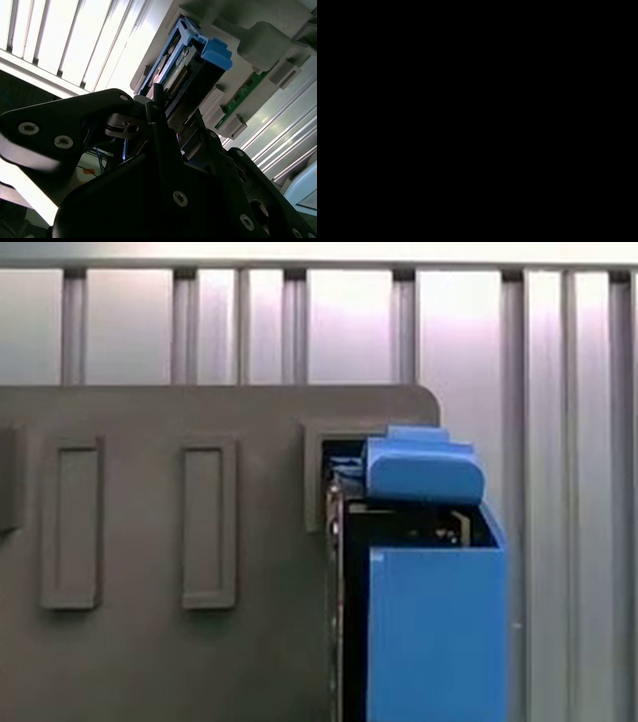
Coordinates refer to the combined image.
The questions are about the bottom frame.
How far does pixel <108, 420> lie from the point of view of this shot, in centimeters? 31.0 centimeters.
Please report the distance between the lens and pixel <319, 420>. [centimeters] 30.7 centimeters.
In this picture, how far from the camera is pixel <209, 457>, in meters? 0.306 meters.
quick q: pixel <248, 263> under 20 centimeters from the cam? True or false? False.
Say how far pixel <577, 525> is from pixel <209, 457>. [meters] 0.134 meters.
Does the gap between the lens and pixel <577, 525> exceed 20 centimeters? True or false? True.
